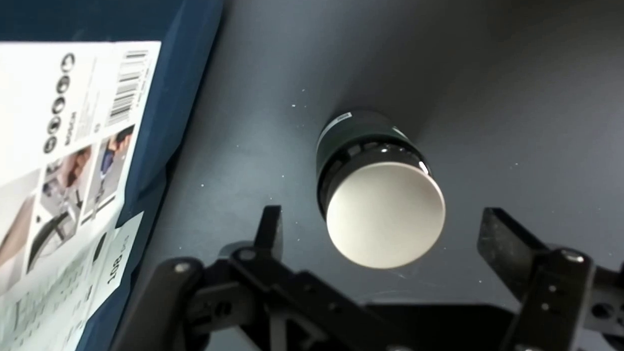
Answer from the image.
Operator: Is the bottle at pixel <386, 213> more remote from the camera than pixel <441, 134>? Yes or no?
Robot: no
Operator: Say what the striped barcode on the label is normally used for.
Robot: Scanning to identify a product
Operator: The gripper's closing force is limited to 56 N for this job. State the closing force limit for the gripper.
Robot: 56 N
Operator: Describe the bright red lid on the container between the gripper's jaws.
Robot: The lid is not red; it is a pale cream or off-white colour.
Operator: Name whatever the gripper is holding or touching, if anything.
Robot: Nothing
